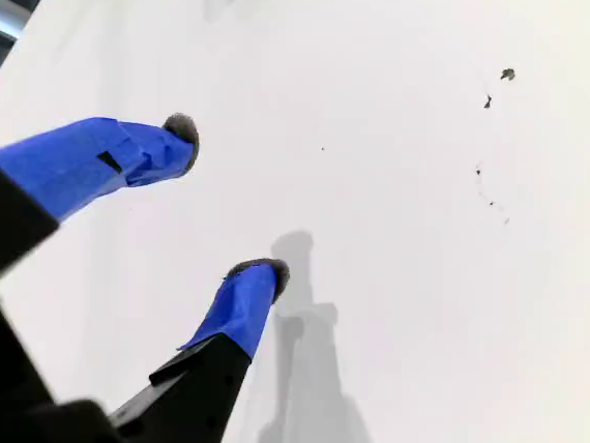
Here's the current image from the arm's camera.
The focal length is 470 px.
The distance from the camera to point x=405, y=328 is 13.1 cm.
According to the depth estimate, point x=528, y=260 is 11.3 cm from the camera.
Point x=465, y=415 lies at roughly 11.5 cm from the camera.
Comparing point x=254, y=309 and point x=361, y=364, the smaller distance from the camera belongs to point x=254, y=309.
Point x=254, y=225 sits 18.7 cm from the camera.
